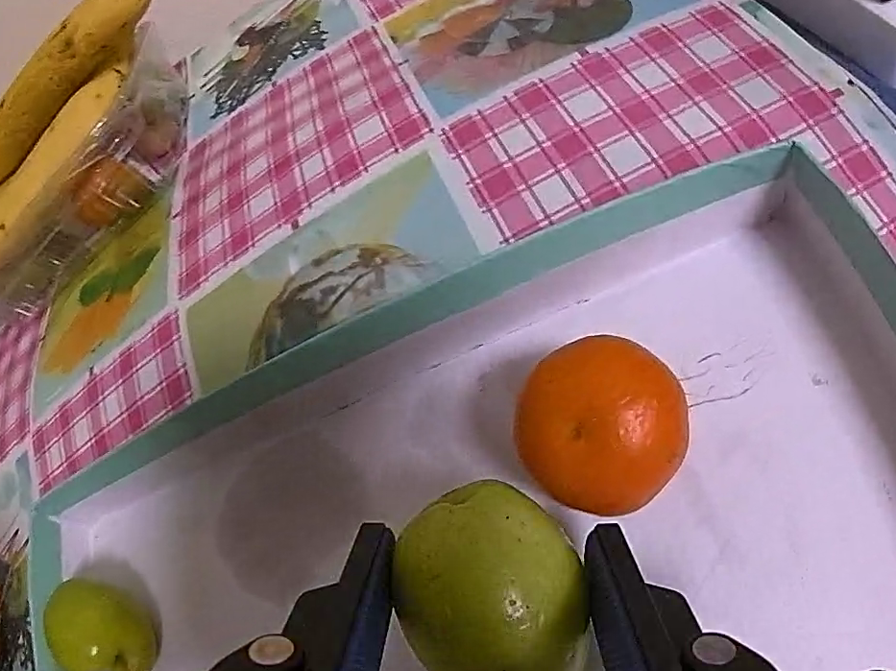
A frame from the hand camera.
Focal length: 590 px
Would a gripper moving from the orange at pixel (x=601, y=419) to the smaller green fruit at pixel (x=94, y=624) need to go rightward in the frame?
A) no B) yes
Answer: A
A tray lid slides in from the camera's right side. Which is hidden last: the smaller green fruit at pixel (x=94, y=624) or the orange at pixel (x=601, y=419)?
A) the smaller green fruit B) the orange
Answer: A
